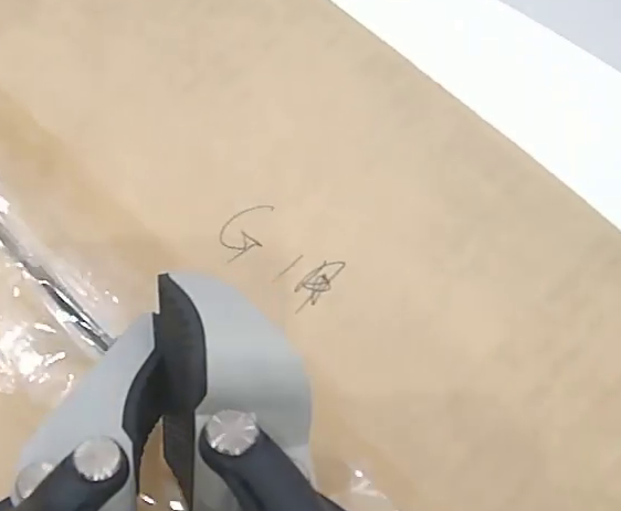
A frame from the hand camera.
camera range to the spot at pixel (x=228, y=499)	3.1 in
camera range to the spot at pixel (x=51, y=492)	2.7 in
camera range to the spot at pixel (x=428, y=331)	5.8 in
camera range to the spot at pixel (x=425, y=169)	6.4 in
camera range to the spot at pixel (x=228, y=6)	6.7 in
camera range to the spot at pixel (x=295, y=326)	5.5 in
